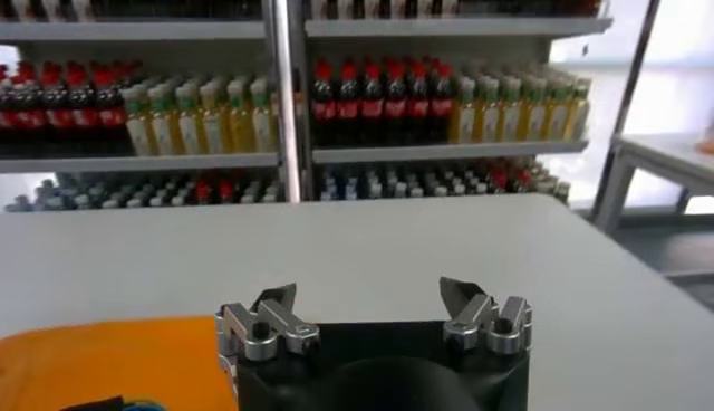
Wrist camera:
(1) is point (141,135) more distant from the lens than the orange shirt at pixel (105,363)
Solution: Yes.
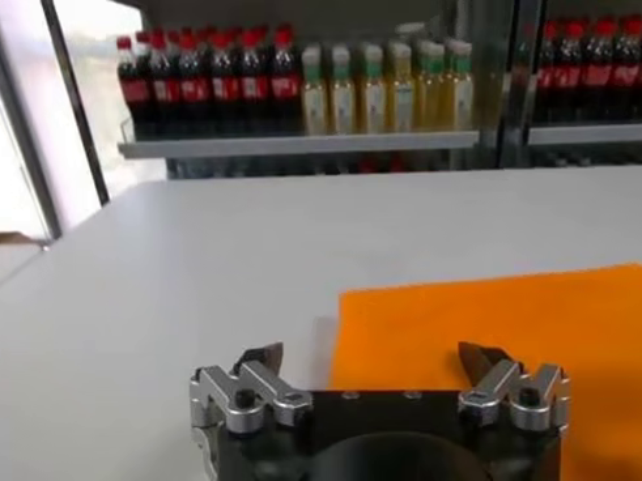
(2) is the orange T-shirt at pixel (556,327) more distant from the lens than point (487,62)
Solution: No.
